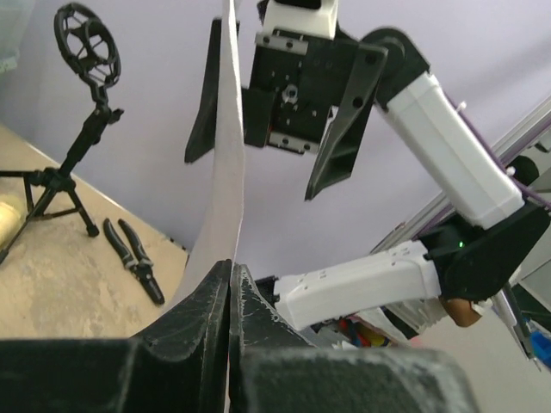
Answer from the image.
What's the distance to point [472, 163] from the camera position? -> 40.7 centimetres
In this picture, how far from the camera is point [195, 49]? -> 62.3 centimetres
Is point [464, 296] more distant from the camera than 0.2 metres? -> yep
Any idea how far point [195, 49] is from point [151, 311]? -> 43.4 centimetres
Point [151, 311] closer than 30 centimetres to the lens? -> nope
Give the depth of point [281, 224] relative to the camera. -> 77.3 centimetres
